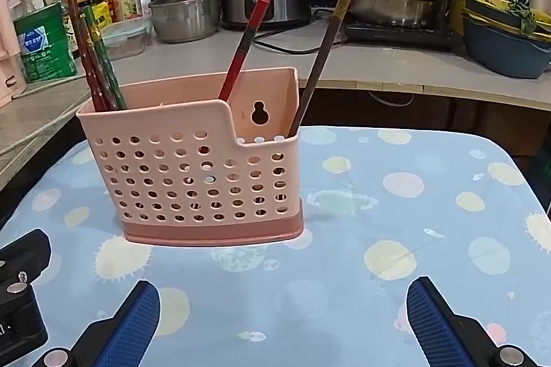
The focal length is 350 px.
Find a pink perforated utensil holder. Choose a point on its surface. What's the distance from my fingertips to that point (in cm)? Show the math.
Where the fingertips would meet: pixel (287, 289), depth ≈ 12.9 cm
Pink perforated utensil holder: pixel (182, 180), depth ≈ 28.8 cm
Ahead = object depth − fingertip depth = 28.8 − 12.9 = 15.9 cm
Right of the fingertips ≈ -8.6 cm
Down from the fingertips ≈ -4.6 cm
Straight-line distance = √(ahead² + right² + down²) = √(15.9² + (-8.6)² + (-4.6)²) = 18.7 cm
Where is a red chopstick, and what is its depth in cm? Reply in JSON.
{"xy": [261, 6], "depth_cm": 20.2}
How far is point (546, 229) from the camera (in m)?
0.31
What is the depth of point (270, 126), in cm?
32.3
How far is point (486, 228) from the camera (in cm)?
32.3
